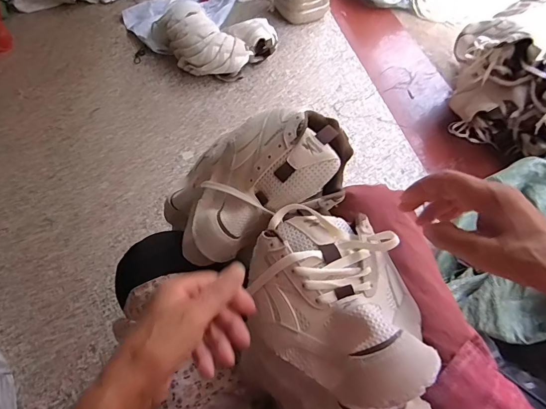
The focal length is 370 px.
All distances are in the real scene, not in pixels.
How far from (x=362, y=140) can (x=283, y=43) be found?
508 millimetres

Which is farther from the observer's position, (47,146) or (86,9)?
(86,9)

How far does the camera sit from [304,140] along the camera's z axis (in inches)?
15.79

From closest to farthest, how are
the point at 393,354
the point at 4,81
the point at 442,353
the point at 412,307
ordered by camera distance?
the point at 393,354 → the point at 412,307 → the point at 442,353 → the point at 4,81

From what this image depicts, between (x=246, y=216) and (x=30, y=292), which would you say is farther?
(x=30, y=292)

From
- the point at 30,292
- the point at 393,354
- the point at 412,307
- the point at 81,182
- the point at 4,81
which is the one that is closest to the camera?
the point at 393,354

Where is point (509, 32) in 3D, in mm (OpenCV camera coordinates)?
(568, -421, 977)

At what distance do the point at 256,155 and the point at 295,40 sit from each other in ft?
3.525

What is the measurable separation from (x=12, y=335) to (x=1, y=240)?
0.258 m

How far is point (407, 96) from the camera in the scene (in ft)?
3.952

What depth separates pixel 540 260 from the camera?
0.965 feet

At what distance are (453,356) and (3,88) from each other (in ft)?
4.720

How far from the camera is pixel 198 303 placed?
27.3cm

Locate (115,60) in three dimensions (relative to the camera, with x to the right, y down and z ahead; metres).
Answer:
(-0.576, -0.522, 1.281)

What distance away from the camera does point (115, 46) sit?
131.6 centimetres

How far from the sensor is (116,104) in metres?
1.159

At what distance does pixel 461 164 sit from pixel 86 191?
1028mm

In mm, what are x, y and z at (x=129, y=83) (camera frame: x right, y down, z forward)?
(-495, -412, 1210)

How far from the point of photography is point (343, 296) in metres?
0.320

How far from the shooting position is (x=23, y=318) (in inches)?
31.34

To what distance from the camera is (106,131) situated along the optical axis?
109.5 centimetres

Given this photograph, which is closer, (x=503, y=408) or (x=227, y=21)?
(x=503, y=408)

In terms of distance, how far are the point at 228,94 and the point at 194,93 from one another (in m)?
0.111
